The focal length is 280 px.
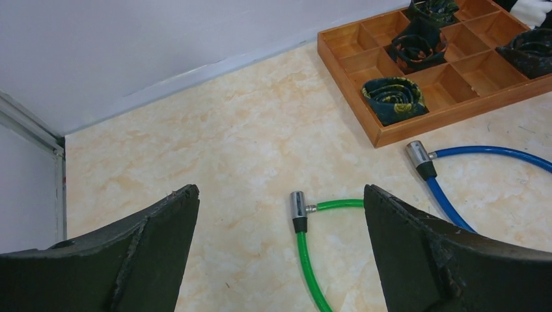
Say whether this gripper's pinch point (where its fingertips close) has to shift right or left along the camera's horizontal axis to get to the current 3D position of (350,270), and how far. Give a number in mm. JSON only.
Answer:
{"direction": "right", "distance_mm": 91}

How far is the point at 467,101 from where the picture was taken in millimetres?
426

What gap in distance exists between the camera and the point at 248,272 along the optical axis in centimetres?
37.7

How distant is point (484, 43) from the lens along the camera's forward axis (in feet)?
1.60

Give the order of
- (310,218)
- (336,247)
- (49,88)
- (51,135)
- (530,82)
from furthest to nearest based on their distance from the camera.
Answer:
(51,135) > (49,88) > (530,82) > (310,218) > (336,247)

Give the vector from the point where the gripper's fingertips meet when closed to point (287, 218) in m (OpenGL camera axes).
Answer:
(0.010, -0.072, -0.262)

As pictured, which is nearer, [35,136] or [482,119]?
[482,119]

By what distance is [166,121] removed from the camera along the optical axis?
0.53m

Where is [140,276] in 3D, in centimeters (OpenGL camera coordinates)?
(-4.5, -3.8, -8.9)

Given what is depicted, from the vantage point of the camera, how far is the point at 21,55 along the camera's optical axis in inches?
17.23

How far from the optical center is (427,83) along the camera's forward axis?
0.50m

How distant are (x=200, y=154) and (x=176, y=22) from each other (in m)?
0.24

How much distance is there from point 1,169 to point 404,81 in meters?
0.64

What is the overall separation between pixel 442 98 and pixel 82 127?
683mm

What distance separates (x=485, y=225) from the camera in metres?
0.38

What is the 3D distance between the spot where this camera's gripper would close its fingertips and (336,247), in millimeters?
267

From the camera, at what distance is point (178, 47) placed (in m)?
0.54

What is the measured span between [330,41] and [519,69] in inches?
12.66

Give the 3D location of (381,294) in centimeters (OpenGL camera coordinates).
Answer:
(12.6, -17.3, -34.7)

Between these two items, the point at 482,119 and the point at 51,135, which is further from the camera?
the point at 51,135

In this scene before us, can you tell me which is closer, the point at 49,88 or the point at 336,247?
the point at 336,247

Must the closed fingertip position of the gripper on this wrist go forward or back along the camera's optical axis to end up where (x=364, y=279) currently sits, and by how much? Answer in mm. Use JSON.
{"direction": "forward", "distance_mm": 210}

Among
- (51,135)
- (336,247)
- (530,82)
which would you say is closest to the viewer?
(336,247)

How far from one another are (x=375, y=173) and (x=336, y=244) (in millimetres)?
128

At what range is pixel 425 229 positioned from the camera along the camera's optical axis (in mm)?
91

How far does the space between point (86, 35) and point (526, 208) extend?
0.71 m

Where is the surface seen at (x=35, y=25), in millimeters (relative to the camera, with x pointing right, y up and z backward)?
(-366, 195, -415)
